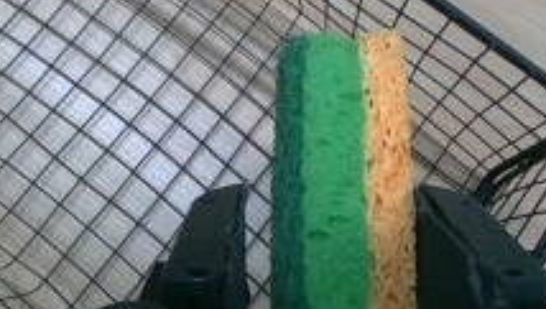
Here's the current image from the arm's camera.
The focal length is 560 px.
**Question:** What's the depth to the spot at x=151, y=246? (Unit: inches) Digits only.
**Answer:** 7.8

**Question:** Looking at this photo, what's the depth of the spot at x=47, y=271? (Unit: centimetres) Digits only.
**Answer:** 19.6

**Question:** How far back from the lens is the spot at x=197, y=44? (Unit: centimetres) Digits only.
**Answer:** 22.0

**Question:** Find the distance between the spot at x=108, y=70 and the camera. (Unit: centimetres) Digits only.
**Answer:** 21.7

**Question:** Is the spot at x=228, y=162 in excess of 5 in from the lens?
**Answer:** Yes

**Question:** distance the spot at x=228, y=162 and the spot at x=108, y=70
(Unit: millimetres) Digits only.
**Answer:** 59

